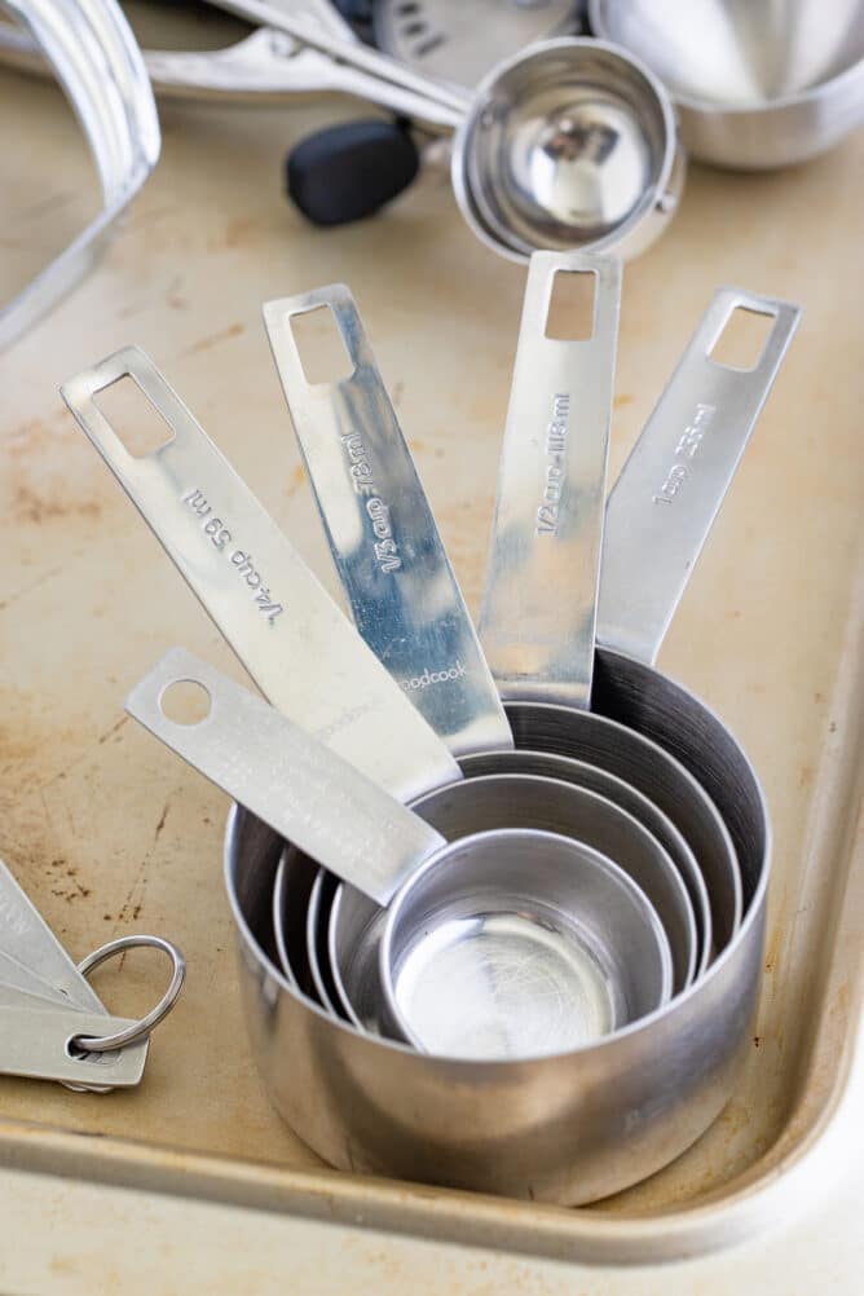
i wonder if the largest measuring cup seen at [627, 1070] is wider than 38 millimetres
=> Yes
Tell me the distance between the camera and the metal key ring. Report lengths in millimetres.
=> 376 millimetres
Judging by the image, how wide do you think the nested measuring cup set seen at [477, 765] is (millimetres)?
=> 90 millimetres
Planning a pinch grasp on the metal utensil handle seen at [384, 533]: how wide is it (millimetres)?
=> 19 millimetres
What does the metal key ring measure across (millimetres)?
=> 21 millimetres
